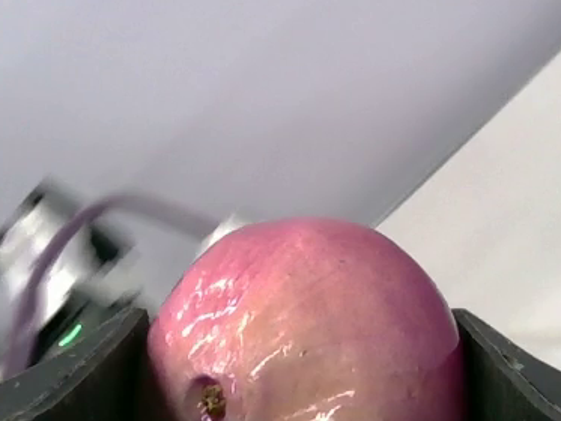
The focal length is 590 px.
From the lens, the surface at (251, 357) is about 101 mm away.
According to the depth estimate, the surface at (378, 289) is 109 mm from the camera.
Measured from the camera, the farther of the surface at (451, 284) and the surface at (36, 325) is the surface at (451, 284).
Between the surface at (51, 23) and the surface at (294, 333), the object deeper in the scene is the surface at (51, 23).
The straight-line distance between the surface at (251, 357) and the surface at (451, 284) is 586 mm.
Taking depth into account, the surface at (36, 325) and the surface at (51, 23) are 386 mm apart.
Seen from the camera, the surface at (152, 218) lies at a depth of 788 mm.
